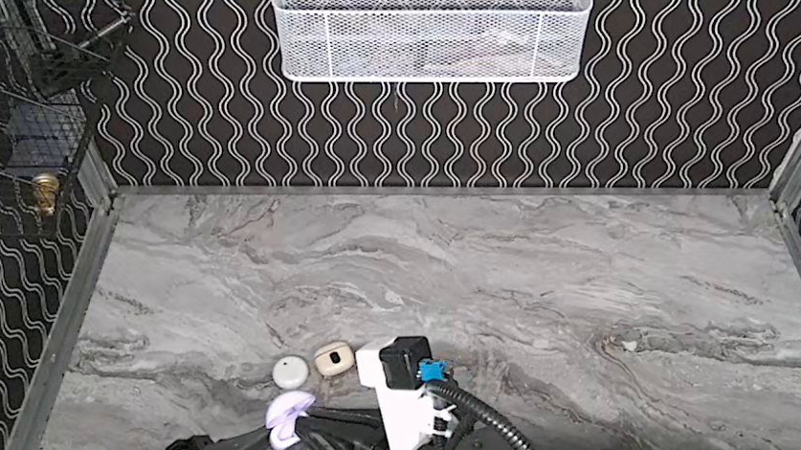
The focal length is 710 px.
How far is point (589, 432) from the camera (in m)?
0.96
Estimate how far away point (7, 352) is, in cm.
98.3
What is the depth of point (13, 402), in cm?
99.9
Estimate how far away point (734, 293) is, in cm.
110.1
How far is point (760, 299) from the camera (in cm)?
109.1
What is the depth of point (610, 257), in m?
1.14
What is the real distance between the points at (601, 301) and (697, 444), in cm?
25.2
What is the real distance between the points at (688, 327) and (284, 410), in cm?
69.7
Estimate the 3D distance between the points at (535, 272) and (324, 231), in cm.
34.7
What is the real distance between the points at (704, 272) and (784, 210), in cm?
26.3
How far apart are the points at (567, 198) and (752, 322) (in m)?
0.35
